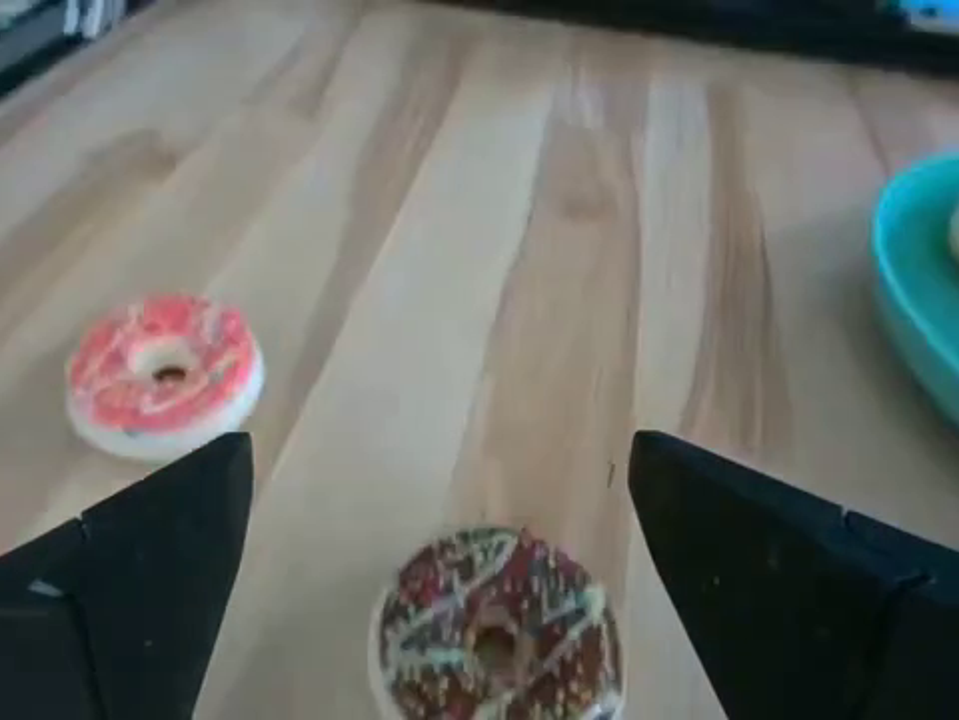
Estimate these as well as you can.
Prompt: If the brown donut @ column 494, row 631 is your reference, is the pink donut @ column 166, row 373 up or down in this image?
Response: Up.

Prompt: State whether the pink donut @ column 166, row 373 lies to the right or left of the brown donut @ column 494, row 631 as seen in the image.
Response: Left.

